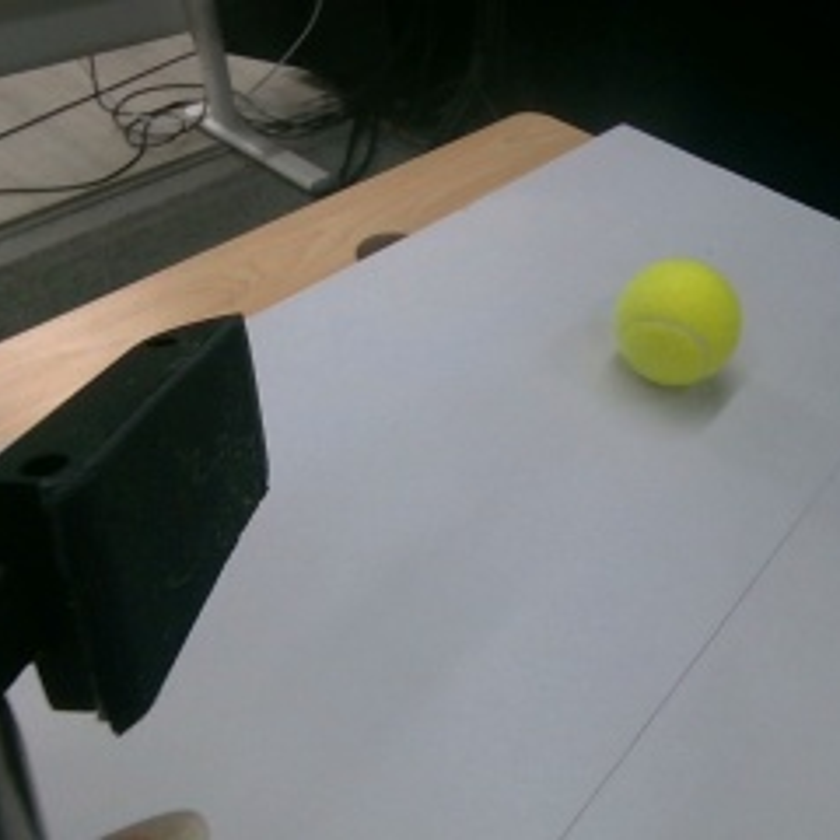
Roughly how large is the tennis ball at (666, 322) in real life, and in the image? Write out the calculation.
Physical size ≈ 6.4 cm
Opposite edges: (614, 322), (740, 322)
Apparent size = 740 - 614 = 126 px
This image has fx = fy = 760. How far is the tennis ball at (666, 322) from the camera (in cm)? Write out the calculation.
Distance = focal length × physical size / apparent size = 760 × 6.4 / 126 = 38.6 cm
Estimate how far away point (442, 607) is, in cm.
31.0
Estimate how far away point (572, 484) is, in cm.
36.4
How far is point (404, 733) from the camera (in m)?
0.273
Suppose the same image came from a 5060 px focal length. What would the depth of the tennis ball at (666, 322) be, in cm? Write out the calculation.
Distance = focal length × physical size / apparent size = 5060 × 6.4 / 126 = 257.0 cm
